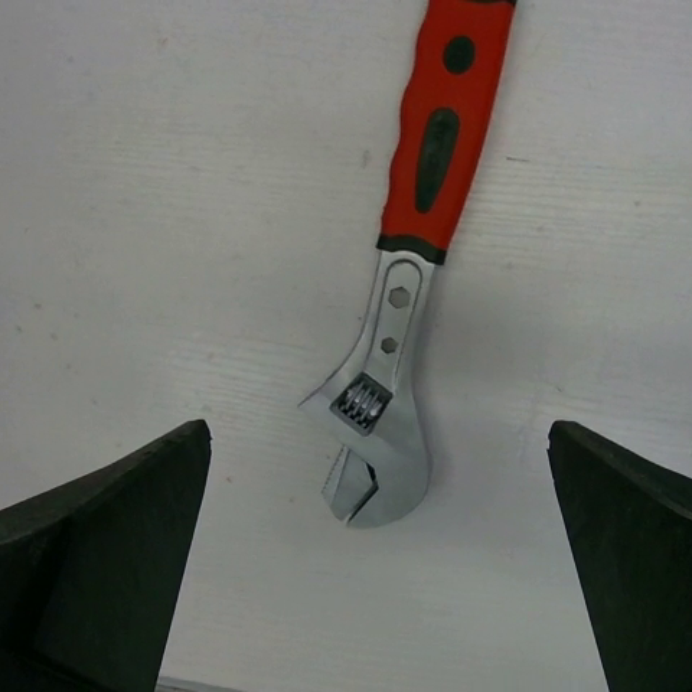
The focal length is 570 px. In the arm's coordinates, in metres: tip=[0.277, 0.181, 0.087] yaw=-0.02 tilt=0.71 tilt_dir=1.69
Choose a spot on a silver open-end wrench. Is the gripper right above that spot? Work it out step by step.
Silver open-end wrench: pixel (366, 404)
Spot straight below the gripper: (405, 375)
Gap right in the picture ≈ -0.016 m
Gap up in the picture ≈ -0.012 m
Picture right, in the arm's axes = (cos(yaw), sin(yaw)) = (cos(-0.02), sin(-0.02)) = (1.000, -0.020)
Picture up, in the arm's axes = (-sin(yaw), cos(yaw)) = (0.020, 1.000)
Move = gap right * picture right + gap up * picture up = -0.016 * (1.000, -0.020) + (-0.012) * (0.020, 1.000) = (-0.016, -0.012) m
New position = tip + move = (0.277, 0.181) + (-0.016, -0.012) = (0.261, 0.169) m
Length of the move = sqrt((-0.016)^2 + (-0.012)^2) = 0.02000 m
Lined up (within 0.02 m)? 0.02000 >= 0.02, so no
